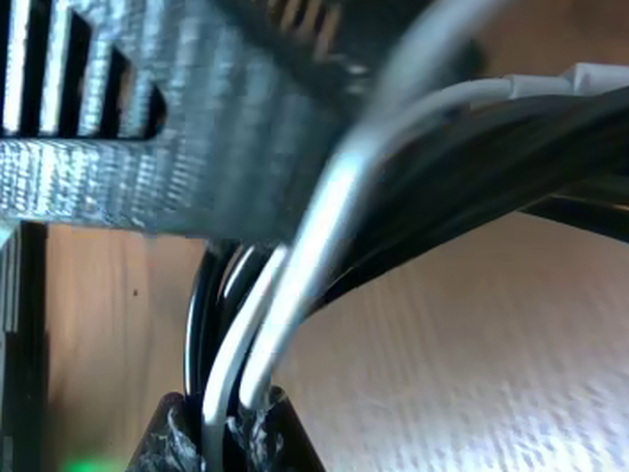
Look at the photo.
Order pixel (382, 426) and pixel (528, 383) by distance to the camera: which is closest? Pixel (528, 383).
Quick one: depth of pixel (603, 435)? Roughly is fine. 14 centimetres.
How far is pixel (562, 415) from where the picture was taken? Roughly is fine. 15 centimetres.
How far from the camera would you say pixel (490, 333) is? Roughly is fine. 17 centimetres.
